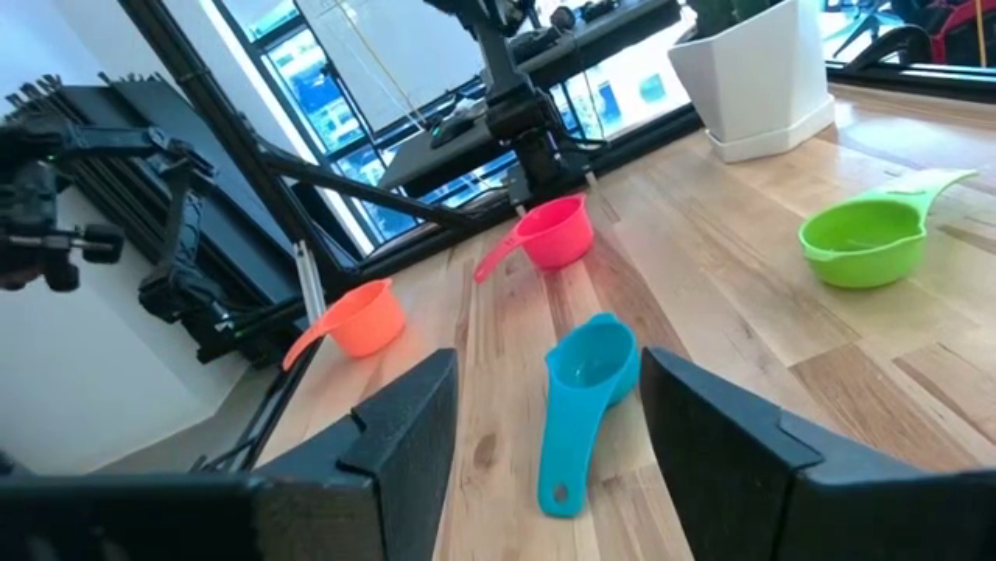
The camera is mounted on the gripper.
(1) distance from fingertips to the blue cup near (593, 363), in metres? Number only.
Solution: 0.250
(2) Distance of the red cup near (551, 232) from the gripper fingertips, in metres? Number only.
Solution: 0.396
